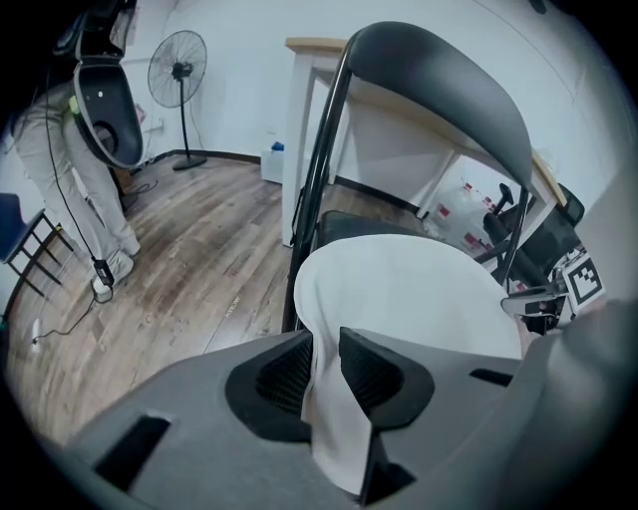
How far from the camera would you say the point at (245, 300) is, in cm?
roughly 51.8 centimetres

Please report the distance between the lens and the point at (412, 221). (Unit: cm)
roughly 118.6 centimetres

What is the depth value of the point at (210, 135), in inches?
roughly 46.8 inches

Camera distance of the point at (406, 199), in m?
roughly 1.243 metres

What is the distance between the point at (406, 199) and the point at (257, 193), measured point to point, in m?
roughly 1.263 metres

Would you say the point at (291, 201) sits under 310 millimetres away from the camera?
nope

